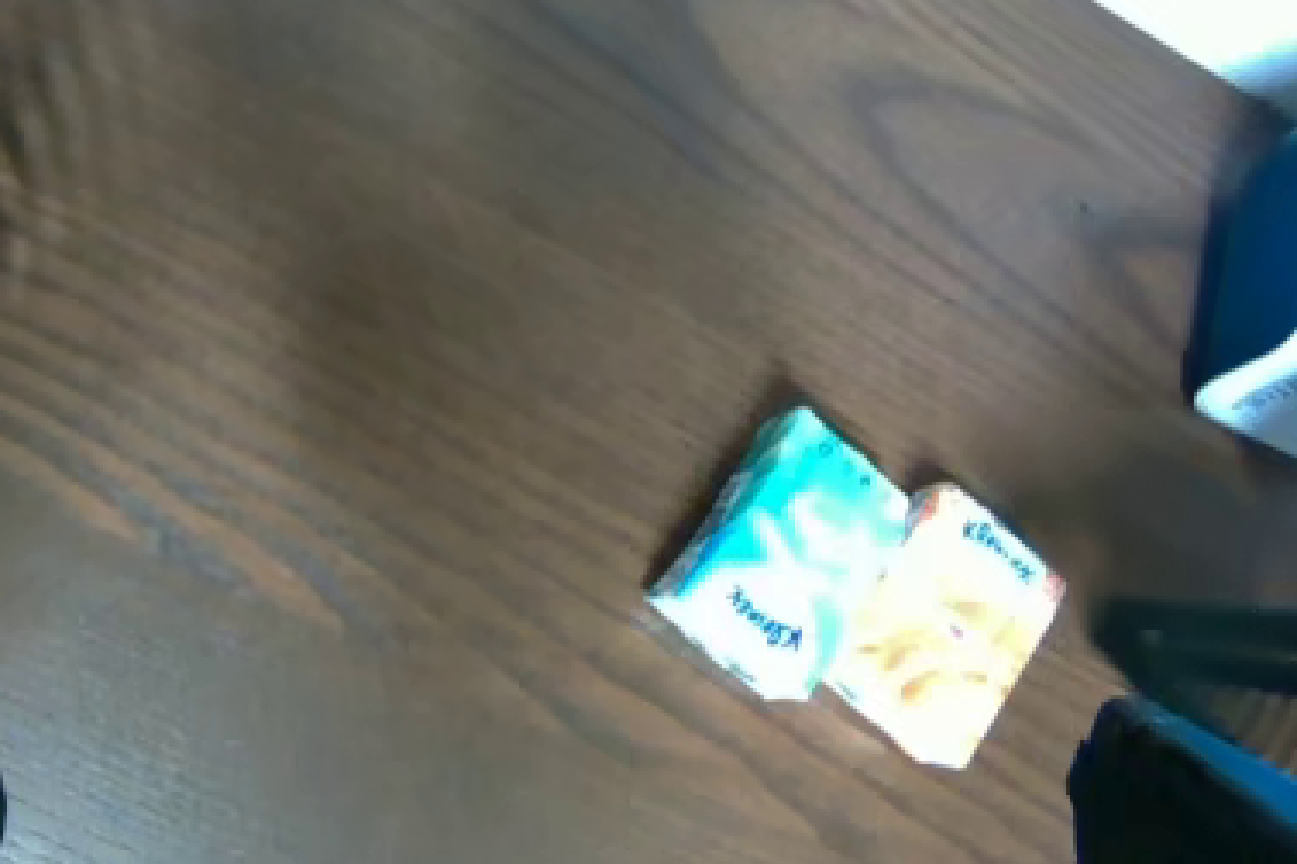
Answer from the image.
For a two-finger grasp, how wide is the packet at (768,580)? In cm, please. Tell me briefly. About 5.0 cm across.
What size is the packet at (768,580) along its longest edge? In cm, please. Tell me briefly. 7.8 cm, roughly.
Need depth of the packet at (768,580) from the camera. In cm, please. Tell me briefly. Approximately 32.9 cm.
